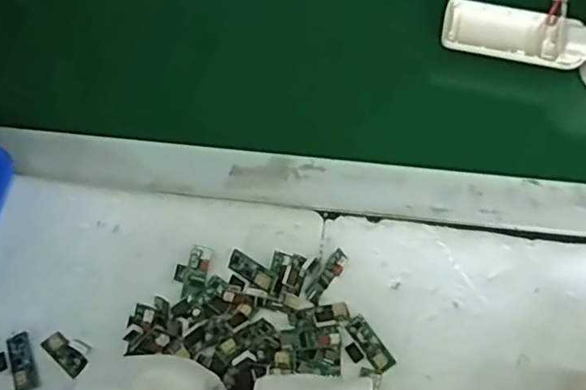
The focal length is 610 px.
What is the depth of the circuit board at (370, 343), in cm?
39.4
